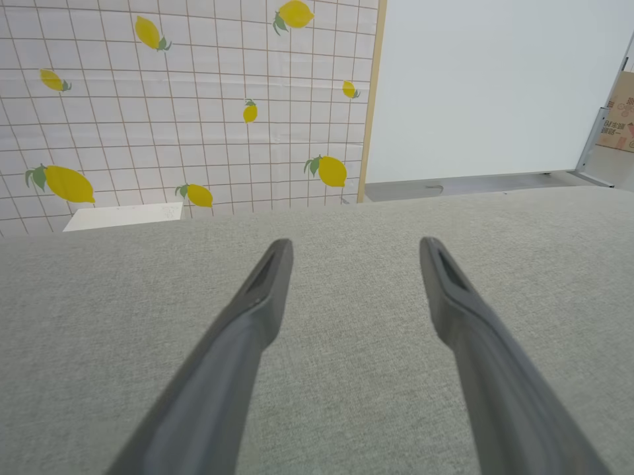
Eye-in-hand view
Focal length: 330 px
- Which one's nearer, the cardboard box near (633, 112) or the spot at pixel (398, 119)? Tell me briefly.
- Closer: the spot at pixel (398, 119)
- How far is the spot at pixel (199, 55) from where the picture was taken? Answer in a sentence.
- It's 0.642 metres away.
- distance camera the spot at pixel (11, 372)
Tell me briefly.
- Looks like 0.168 metres.
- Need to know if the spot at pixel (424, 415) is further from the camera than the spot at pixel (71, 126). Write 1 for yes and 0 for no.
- 0
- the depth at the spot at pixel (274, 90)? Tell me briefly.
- Depth: 0.712 metres.
